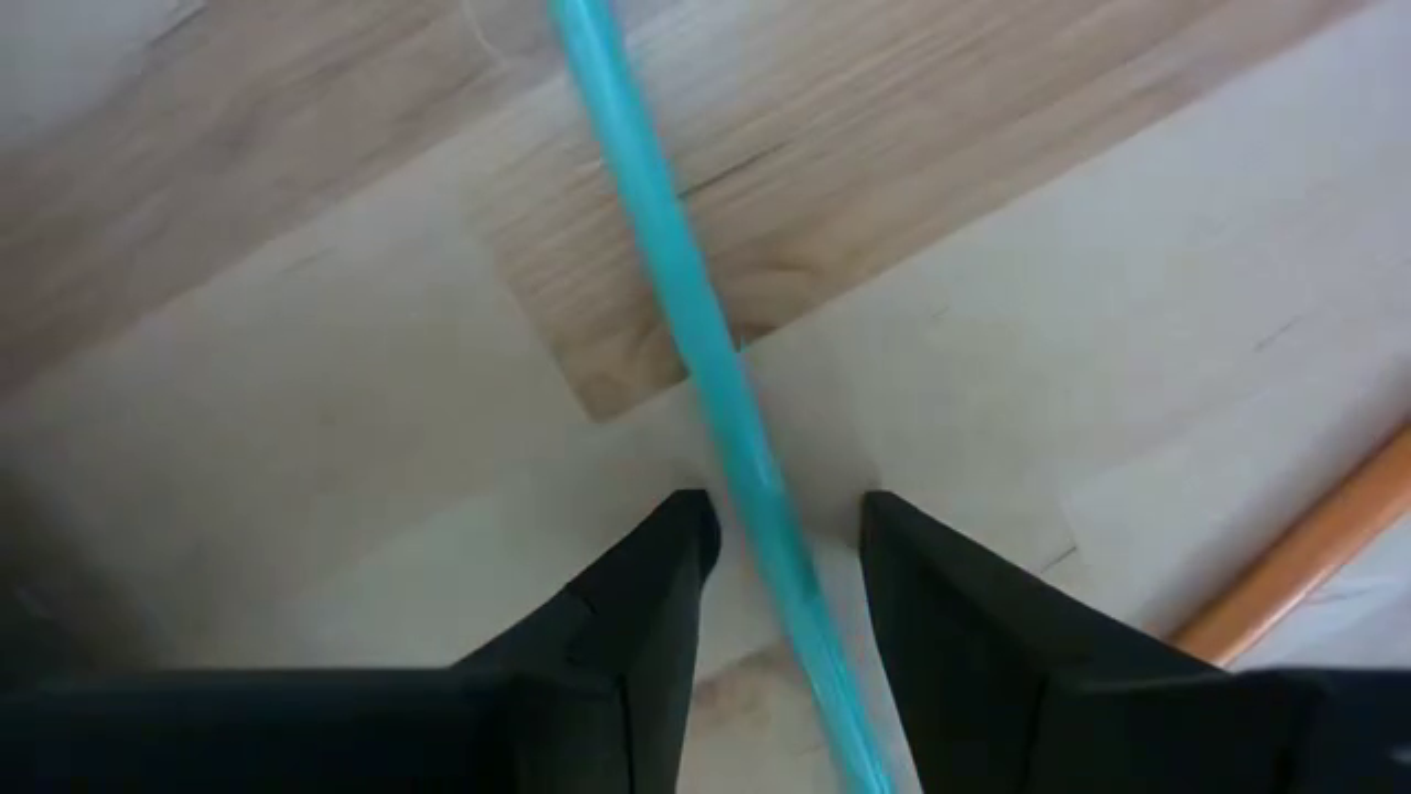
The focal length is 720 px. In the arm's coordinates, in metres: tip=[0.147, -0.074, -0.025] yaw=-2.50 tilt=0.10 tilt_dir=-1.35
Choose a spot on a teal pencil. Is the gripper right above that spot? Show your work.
Teal pencil: pixel (717, 398)
Going straight down, the gripper lands at: (778, 528)
Error right in the picture ≈ -0.010 m
Error up in the picture ≈ 0.024 m
Picture right, in the arm's axes = (cos(yaw), sin(yaw)) = (cos(-2.50), sin(-2.50)) = (-0.801, -0.598)
Picture up, in the arm's axes = (-sin(yaw), cos(yaw)) = (0.598, -0.801)
Move = error right * picture right + error up * picture up = -0.010 * (-0.801, -0.598) + 0.024 * (0.598, -0.801) = (0.022, -0.013) m
New position = tip + move = (0.147, -0.074) + (0.022, -0.013) = (0.169, -0.087) m
Distance to move = sqrt(0.022^2 + (-0.013)^2) = 0.026 m
Lined up (within 0.02 m)? 0.026 >= 0.02, so no
